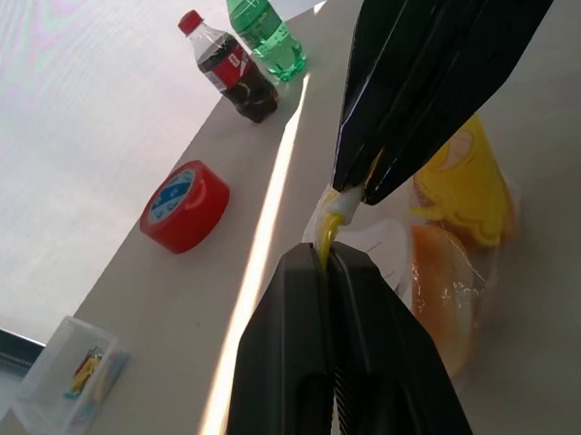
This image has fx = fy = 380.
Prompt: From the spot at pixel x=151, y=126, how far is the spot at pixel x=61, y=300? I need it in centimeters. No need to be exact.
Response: about 41 cm

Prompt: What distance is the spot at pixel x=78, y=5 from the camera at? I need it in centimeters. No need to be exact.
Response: about 71 cm

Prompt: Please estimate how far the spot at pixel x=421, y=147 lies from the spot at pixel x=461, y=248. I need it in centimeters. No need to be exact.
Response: about 12 cm

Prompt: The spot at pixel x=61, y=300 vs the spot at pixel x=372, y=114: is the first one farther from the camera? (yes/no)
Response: yes

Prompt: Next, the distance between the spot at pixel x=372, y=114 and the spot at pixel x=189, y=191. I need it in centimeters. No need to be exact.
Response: about 38 cm

